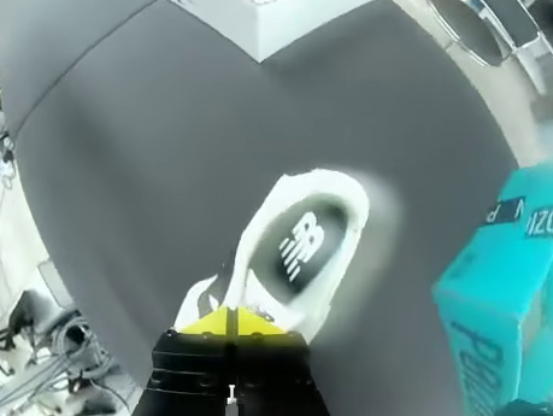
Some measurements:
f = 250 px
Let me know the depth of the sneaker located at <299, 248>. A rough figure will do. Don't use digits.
Two hundred twenty-nine millimetres.
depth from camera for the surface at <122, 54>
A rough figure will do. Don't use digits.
Two hundred seventy-seven millimetres.
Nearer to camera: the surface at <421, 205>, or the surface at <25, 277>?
The surface at <421, 205>.
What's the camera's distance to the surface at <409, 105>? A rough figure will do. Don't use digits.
Two hundred ninety millimetres.
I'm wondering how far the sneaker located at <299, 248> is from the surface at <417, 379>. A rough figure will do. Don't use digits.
Two hundred ninety-one millimetres.
